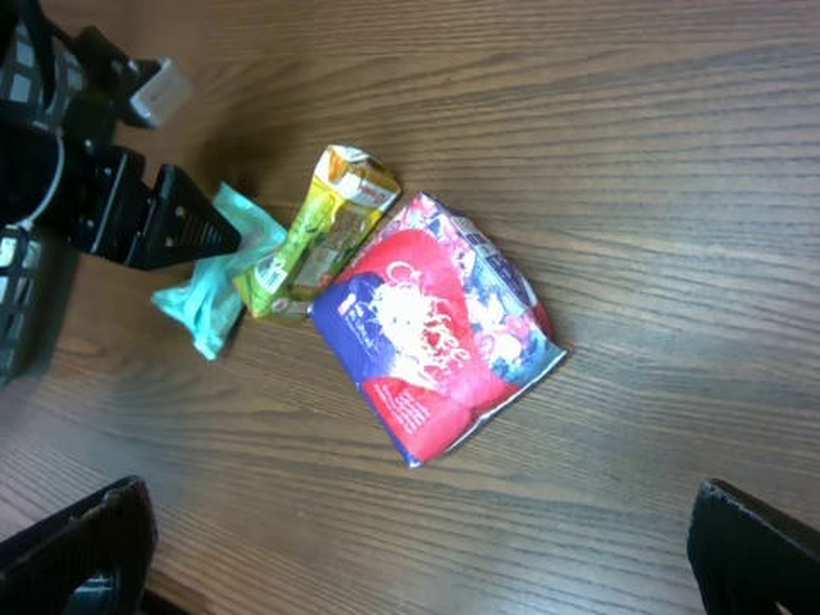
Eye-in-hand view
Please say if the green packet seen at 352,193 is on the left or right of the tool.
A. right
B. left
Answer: B. left
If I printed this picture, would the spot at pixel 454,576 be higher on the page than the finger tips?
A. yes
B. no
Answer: B. no
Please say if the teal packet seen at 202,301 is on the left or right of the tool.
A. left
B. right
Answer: A. left
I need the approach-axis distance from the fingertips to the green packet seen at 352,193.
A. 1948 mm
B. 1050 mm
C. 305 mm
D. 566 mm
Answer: C. 305 mm
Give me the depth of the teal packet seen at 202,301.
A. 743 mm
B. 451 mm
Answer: B. 451 mm
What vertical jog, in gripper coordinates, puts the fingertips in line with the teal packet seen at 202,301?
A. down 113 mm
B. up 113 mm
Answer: A. down 113 mm
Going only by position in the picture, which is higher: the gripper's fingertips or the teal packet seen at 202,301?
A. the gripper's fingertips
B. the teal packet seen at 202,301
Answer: B. the teal packet seen at 202,301
